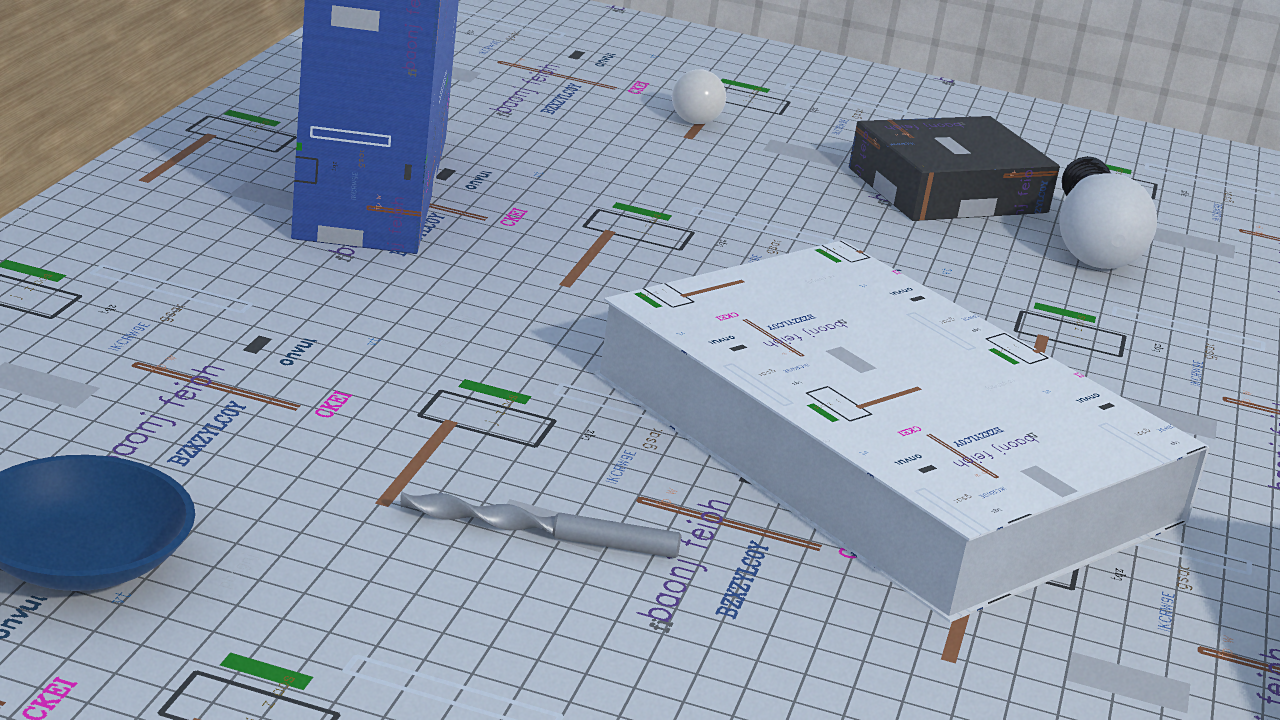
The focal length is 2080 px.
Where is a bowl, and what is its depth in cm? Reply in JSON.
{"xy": [89, 521], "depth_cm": 72.3}
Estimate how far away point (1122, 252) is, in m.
1.023
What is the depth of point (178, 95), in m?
3.488
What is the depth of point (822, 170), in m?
1.115
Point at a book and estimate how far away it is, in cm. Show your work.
Location: (901, 423)
Edges: (643, 288), (1113, 553)
Size in pixels = √((1113 - 643)² + (553 - 288)²) = 540 px
Actual size ≈ 22.0 cm
Distance = focal length × actual size / size in pixels = 2080 × 22.0 / 540 = 84.7 cm
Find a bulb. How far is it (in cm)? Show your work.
Location: (1105, 215)
Edges: (1061, 210), (1156, 215)
Size in pixels = √((1156 - 1061)² + (215 - 210)²) = 95 px
Actual size ≈ 4.6 cm
Distance = focal length × actual size / size in pixels = 2080 × 4.6 / 95 = 100.7 cm
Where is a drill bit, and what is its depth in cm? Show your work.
Location: (552, 524)
Edges: (400, 499), (679, 545)
Size in pixels = √((679 - 400)² + (545 - 499)²) = 283 px
Actual size ≈ 10.2 cm
Distance = focal length × actual size / size in pixels = 2080 × 10.2 / 283 = 75.0 cm
